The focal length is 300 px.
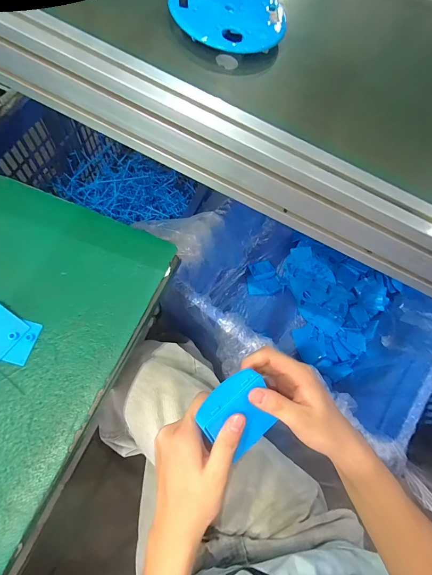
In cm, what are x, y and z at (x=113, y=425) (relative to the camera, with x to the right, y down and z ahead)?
(-14.9, 20.0, 42.0)

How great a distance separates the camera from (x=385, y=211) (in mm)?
311

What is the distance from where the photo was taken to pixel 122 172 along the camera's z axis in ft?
3.41

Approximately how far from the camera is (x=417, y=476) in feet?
2.17

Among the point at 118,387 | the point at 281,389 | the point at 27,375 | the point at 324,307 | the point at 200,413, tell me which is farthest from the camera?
the point at 324,307

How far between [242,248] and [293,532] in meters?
0.65

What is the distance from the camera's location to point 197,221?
1.777ft

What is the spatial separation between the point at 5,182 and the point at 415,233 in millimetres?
542

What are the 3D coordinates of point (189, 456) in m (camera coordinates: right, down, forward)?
(-0.021, 0.135, 0.235)

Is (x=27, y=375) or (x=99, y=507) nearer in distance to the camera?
(x=27, y=375)

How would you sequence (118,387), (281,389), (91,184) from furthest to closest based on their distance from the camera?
1. (91,184)
2. (118,387)
3. (281,389)

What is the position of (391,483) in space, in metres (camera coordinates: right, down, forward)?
(0.155, 0.175, 0.272)

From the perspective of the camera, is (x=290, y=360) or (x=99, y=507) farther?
(x=99, y=507)

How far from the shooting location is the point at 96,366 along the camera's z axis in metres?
0.36

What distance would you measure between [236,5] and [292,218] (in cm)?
24.6

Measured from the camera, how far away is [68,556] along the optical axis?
33.24 inches

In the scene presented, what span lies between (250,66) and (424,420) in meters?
0.72

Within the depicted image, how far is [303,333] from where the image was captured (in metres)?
0.84

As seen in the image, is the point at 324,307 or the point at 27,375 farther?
the point at 324,307

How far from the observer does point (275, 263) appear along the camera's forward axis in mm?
937

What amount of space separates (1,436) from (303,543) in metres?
0.38

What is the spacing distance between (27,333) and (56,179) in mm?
857

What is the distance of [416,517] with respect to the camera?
0.27 metres
